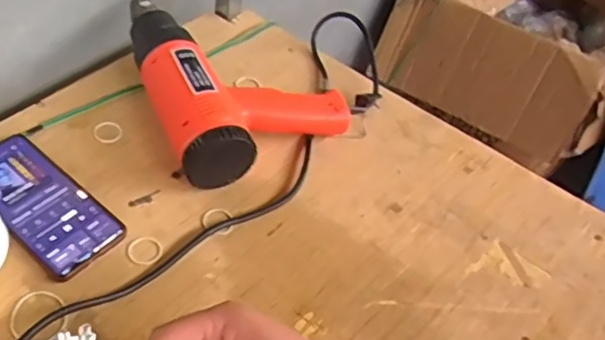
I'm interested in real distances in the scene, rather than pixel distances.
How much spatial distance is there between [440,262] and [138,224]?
275 millimetres

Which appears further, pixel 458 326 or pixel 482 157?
pixel 482 157

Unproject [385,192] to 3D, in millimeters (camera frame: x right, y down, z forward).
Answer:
(79, 22, 646)

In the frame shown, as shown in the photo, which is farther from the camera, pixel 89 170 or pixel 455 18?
pixel 455 18

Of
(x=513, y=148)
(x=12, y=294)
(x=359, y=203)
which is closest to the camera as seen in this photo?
(x=12, y=294)

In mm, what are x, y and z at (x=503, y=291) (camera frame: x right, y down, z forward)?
(169, 104, 589)

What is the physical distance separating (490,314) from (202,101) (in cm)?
30.8

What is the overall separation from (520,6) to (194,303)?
1.590 m

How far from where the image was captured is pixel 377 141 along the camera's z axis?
27.51 inches

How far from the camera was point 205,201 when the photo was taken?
23.37 inches

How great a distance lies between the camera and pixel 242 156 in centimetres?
58.8

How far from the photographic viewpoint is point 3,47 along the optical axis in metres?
0.644

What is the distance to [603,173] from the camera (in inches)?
66.38

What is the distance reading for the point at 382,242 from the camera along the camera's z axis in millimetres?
606

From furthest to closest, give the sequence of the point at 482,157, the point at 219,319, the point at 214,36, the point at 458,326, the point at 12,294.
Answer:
the point at 214,36 → the point at 482,157 → the point at 458,326 → the point at 12,294 → the point at 219,319

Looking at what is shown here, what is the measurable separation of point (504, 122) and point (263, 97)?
88.1cm

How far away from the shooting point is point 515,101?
1391 mm

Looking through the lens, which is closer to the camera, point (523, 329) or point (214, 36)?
point (523, 329)

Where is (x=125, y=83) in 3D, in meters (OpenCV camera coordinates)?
(-0.197, -0.097, 0.688)

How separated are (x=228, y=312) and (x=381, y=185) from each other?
29.4 centimetres

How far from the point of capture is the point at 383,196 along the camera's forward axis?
0.643 metres

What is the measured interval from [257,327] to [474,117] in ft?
3.771

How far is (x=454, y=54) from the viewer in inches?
55.55
